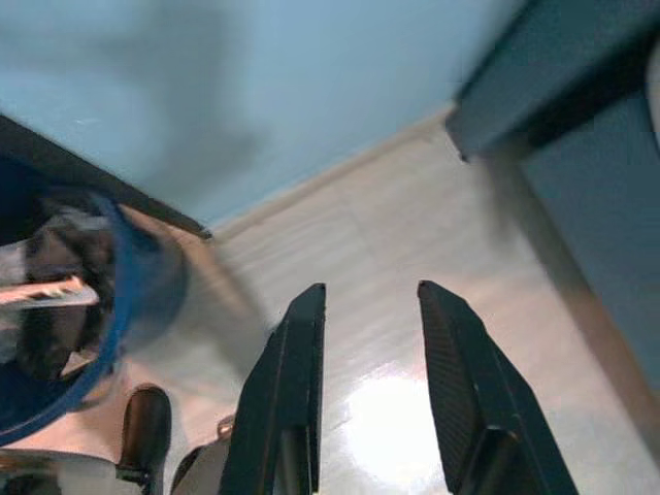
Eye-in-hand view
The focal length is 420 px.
* **proximity winner the spot at (68, 340) vs the spot at (130, 310):** The spot at (130, 310)
* **closer: the spot at (529, 293) or the spot at (241, 405):** The spot at (241, 405)
* **depth reading for the spot at (433, 364):** 9.6 centimetres
* **the spot at (68, 340) → the spot at (615, 479) length:** 80.4 centimetres
* **the spot at (502, 246) observed depth:** 68.0 centimetres
